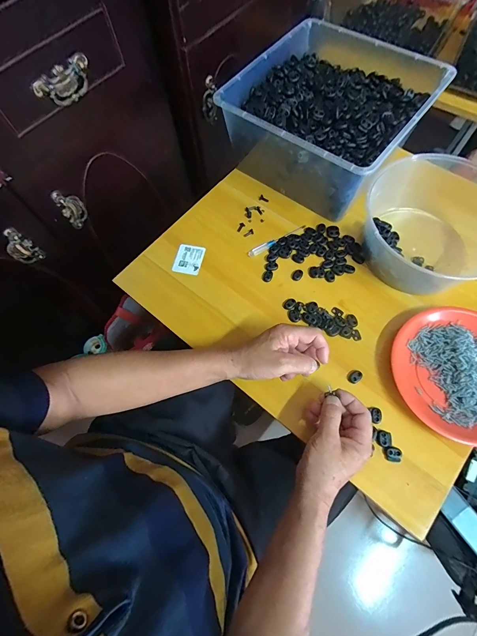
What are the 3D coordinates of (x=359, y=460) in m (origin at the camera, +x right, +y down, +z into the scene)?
(0.144, 0.170, 0.364)

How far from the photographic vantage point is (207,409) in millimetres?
511

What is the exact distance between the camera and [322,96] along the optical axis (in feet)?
1.871

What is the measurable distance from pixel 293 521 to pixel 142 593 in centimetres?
17.5

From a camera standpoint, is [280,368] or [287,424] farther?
[287,424]

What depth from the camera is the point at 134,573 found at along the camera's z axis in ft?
0.831

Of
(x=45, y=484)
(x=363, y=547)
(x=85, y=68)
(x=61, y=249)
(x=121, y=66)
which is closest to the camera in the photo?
(x=45, y=484)

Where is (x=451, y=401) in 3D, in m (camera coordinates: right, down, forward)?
(0.306, 0.119, 0.441)

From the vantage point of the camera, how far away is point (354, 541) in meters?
0.833

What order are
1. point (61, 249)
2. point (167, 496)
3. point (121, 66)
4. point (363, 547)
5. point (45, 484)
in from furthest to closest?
point (363, 547) > point (61, 249) > point (121, 66) > point (167, 496) > point (45, 484)

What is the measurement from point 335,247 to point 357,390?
0.829 feet

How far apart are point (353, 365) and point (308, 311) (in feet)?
0.356

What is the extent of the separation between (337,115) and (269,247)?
25.0 centimetres

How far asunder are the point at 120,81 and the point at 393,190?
1.626 feet

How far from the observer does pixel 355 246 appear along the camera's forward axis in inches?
21.82

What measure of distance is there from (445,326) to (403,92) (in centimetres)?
43.2

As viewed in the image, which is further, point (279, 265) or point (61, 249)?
point (61, 249)

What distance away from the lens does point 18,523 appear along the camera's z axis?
0.683 feet

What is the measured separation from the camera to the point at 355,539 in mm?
833

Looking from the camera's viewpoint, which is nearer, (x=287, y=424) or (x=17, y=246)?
(x=287, y=424)

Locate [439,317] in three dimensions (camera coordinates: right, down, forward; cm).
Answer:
(31.2, 0.0, 47.5)

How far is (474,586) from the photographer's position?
570 millimetres

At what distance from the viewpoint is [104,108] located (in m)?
0.503
